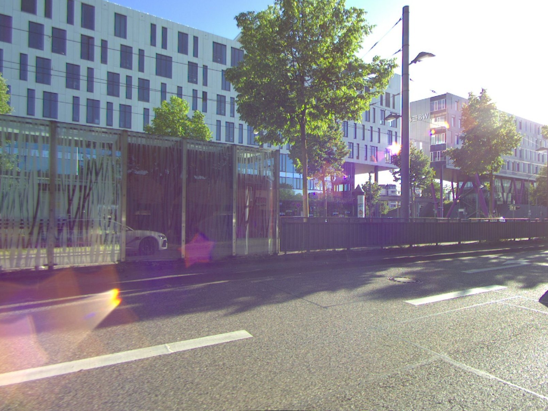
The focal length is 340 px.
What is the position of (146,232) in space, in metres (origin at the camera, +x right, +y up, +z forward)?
(-2.69, -0.55, 7.15)

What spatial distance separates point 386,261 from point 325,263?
2.21m

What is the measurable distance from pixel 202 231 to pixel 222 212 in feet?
2.15

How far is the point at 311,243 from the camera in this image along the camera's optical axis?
30.2ft

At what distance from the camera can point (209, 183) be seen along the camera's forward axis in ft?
25.9

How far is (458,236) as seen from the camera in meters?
12.8

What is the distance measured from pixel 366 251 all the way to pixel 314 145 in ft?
45.4

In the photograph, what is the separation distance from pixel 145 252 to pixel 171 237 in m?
0.61

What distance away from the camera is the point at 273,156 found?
28.4 ft

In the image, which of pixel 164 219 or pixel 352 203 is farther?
pixel 352 203

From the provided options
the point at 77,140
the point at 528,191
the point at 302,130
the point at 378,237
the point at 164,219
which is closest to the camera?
the point at 164,219

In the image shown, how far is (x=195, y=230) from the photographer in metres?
7.68

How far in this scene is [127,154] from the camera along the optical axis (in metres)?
7.00

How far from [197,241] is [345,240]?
4375mm

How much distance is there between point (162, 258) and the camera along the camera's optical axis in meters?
7.29

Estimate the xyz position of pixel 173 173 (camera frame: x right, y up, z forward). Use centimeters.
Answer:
(-221, 67, 747)

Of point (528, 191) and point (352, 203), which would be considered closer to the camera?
point (352, 203)

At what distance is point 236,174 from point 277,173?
3.62 ft

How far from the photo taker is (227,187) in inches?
320

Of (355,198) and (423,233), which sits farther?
(355,198)

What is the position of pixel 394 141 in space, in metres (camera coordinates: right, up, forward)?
(23.58, 12.00, 66.03)

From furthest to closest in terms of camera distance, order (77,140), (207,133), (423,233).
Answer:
(207,133)
(423,233)
(77,140)

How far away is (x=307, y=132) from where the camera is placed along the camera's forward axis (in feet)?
35.6
